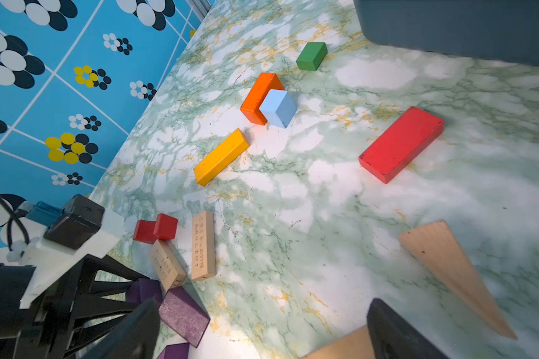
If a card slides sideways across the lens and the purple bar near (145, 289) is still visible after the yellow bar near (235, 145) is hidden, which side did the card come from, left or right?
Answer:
Right.
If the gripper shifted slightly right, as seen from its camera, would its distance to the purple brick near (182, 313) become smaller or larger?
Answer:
Larger.
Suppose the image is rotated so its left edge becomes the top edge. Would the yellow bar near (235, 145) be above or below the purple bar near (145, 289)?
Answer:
Below.
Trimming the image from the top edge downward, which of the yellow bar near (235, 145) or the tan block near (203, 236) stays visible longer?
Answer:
The tan block.
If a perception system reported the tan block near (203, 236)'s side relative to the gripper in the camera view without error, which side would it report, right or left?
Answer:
Left.
